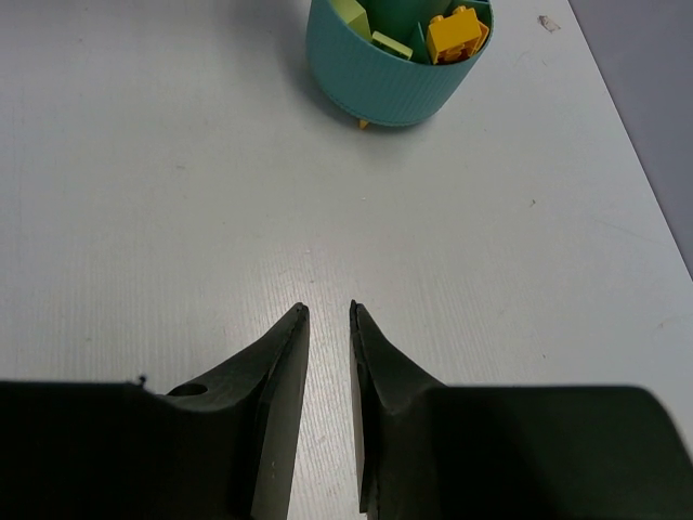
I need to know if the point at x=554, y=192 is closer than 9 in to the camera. no
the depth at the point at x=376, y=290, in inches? 13.6
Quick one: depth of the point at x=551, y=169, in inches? 17.4
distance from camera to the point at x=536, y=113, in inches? 18.3
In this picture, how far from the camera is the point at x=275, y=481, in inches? 4.0
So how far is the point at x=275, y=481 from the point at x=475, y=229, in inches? 13.1
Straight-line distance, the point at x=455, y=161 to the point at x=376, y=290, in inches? 6.3
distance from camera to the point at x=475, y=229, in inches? 15.4
